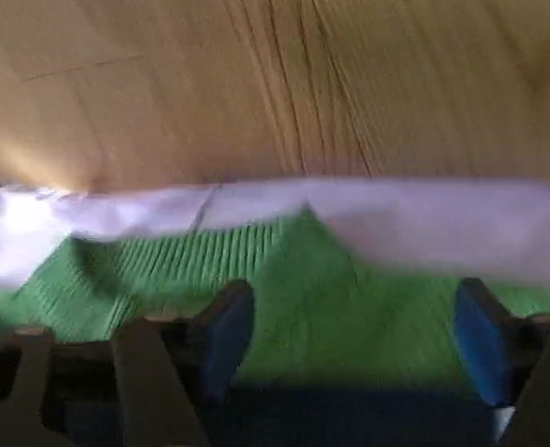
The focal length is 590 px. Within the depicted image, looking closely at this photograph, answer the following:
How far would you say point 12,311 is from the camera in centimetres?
27.7

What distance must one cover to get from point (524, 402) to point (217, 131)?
0.201m

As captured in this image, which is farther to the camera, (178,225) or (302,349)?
(178,225)

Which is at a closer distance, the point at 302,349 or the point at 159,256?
the point at 302,349

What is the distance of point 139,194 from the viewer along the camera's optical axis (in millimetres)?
321

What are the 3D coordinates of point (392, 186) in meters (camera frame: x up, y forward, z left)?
(0.015, 0.238, -0.048)

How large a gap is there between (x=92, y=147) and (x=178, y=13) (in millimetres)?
115

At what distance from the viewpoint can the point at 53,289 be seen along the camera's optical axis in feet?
0.910

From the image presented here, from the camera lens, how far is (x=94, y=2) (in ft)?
0.716

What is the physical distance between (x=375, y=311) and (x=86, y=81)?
165 millimetres

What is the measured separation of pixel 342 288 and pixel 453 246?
0.048 meters

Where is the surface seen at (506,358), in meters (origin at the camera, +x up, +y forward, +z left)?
(-0.022, 0.088, -0.037)

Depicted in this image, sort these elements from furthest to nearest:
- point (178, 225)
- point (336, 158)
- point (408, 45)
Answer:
1. point (178, 225)
2. point (336, 158)
3. point (408, 45)

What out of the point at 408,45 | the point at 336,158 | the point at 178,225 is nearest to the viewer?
the point at 408,45

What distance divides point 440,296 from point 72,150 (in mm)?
210

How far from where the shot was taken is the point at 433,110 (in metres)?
0.195

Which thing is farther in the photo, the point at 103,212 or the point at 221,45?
the point at 103,212

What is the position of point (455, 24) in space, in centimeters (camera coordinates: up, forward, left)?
(6.0, 16.5, -5.4)

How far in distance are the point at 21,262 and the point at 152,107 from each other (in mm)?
142

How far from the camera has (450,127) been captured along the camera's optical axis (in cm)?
19.9

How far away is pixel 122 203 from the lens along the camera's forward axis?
1.061 ft

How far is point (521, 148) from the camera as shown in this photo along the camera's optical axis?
0.192m

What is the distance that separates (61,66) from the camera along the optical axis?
0.846 feet
